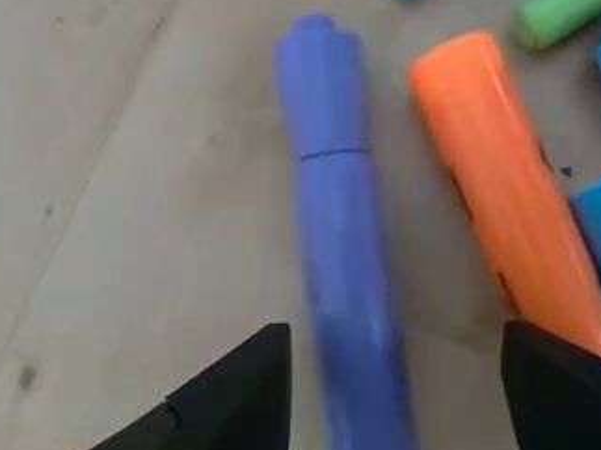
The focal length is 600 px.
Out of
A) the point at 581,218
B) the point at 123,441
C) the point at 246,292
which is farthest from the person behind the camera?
the point at 246,292

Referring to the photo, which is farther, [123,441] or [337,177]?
[337,177]

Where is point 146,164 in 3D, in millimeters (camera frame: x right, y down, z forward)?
(-34, -13, 136)

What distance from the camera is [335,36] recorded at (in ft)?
0.39

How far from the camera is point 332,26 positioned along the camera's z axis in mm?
130

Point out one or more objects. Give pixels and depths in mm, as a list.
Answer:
- purple marker (350,326): 111 mm

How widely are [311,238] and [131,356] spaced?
0.05 metres

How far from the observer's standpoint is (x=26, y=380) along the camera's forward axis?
0.448 ft

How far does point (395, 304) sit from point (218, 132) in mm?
54

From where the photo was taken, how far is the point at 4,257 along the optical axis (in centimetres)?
14.0

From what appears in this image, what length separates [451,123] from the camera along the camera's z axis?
0.369 ft

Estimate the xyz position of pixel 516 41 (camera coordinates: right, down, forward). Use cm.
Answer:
(4.6, -3.9, 12.5)

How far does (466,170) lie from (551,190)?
1.6 centimetres

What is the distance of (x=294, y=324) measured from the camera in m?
0.13

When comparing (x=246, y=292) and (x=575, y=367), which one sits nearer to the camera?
(x=575, y=367)

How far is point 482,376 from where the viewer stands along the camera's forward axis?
12.0 centimetres

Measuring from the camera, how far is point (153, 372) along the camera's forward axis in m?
0.13
